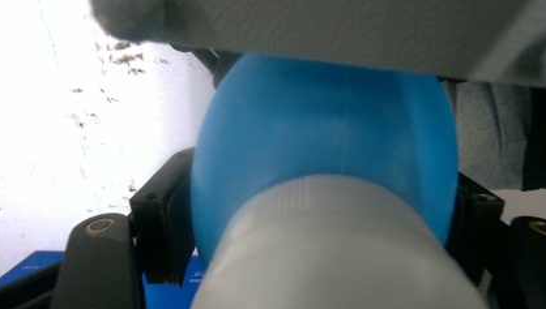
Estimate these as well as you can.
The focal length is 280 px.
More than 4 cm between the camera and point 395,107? Yep.
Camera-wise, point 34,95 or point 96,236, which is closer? Point 96,236.
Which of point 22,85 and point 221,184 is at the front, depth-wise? Point 221,184.
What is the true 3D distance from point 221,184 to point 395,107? Around 5.3 cm.
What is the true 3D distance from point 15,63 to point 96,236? Around 26.8 cm.
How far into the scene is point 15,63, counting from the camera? Around 24.8 cm.
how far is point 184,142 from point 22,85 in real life Around 15.2 cm.
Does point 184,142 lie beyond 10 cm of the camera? Yep.
